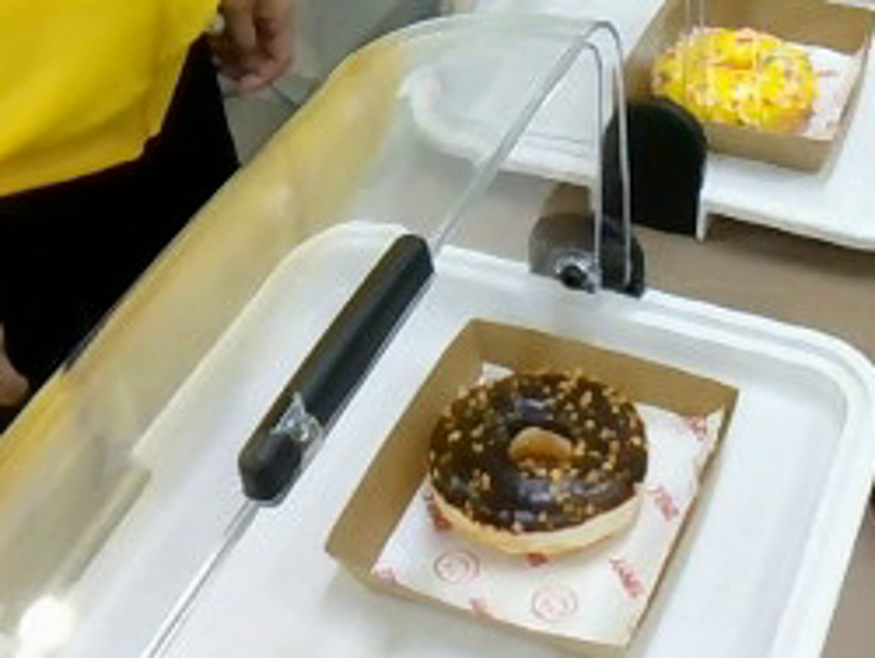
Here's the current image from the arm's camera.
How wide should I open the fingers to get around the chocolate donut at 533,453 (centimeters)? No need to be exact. Somewhere near 9 cm.
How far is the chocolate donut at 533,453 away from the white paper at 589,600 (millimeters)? Close to 67 mm.
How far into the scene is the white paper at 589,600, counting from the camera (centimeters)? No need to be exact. That's 50 cm.
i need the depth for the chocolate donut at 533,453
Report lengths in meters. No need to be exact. It's 0.53 m away.
